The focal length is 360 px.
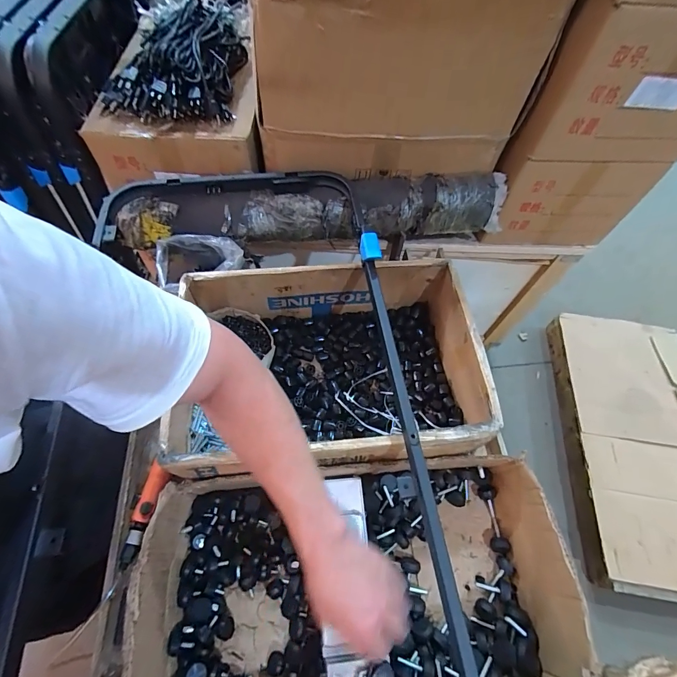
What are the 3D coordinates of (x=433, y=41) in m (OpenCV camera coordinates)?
(0.165, -0.515, 0.626)

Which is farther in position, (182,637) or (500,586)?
(500,586)

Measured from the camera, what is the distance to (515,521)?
625 millimetres

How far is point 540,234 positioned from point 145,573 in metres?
1.111

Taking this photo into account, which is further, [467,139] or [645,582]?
[645,582]

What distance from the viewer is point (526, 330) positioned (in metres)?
1.678

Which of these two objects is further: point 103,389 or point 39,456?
point 39,456

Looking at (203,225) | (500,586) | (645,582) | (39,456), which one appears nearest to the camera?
(39,456)

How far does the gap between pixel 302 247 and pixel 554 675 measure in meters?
0.982

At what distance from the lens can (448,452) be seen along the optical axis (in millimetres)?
577

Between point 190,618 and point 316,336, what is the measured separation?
20.57 inches

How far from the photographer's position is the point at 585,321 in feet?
5.140

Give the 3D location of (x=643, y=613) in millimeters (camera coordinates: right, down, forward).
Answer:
(963, 867, 1164)

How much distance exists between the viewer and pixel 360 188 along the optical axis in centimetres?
79.6

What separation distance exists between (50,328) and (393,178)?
79.2 cm

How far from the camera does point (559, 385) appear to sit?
150.0 cm

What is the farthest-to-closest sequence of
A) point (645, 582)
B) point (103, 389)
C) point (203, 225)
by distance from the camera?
point (645, 582), point (203, 225), point (103, 389)

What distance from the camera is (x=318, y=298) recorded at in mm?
781

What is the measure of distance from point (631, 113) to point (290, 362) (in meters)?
0.818

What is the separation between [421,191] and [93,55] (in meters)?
0.875

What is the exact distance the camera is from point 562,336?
1.580m

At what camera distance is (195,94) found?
730mm

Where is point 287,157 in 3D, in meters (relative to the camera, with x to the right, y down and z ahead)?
(-0.114, -0.401, 0.799)
